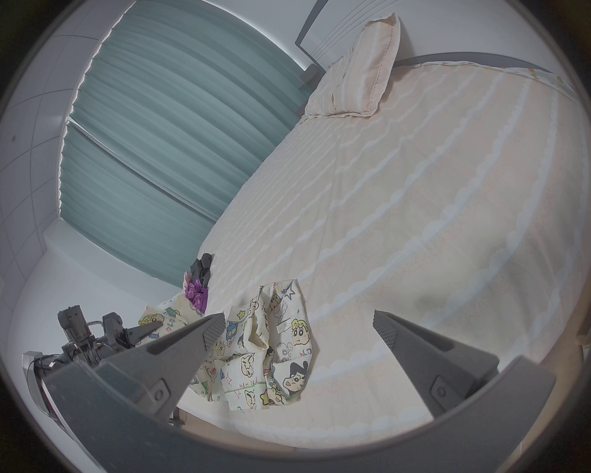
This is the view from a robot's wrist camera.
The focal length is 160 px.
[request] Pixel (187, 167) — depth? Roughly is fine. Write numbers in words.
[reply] fifty-two inches
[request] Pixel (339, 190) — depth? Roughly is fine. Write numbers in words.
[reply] twelve inches
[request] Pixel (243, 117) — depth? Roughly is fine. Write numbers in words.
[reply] forty-seven inches
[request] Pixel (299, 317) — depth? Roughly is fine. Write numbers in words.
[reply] nine inches
